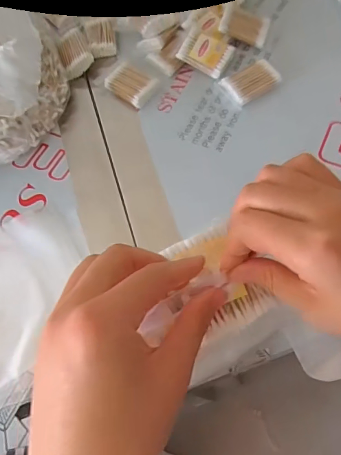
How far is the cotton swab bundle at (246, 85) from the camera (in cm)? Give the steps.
Opposite edges: (229, 94), (276, 69)
Real size ≈ 7.7 cm
Apparent size = √((276 − 229)² + (94 − 69)²) = 53 px
Focal length ≈ 400 px
Depth = focal length × real size ÷ apparent size = 400 × 7.7 ÷ 53 = 58.1 cm
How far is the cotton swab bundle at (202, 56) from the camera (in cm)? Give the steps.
Opposite edges: (185, 38), (228, 63)
Real size ≈ 7.5 cm
Apparent size = √((228 − 185)² + (63 − 38)²) = 50 px
Depth = focal length × real size ÷ apparent size = 400 × 7.5 ÷ 50 = 60.0 cm
